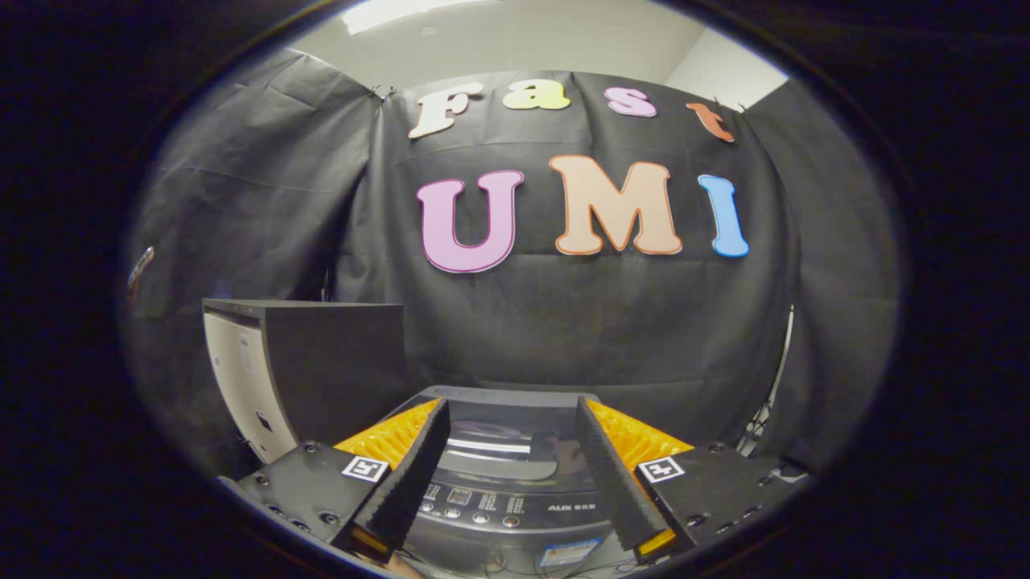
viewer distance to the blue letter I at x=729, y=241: 556 millimetres
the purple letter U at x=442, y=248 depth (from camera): 664 millimetres
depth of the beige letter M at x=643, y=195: 566 millimetres
